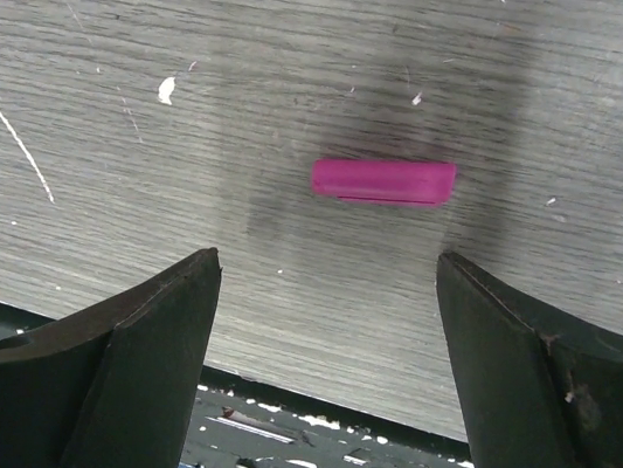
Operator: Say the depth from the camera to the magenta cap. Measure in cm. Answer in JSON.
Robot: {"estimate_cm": 13.2}
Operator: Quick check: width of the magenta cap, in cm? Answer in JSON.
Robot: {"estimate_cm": 1.3}
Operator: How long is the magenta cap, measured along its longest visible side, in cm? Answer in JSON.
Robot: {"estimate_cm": 4.2}
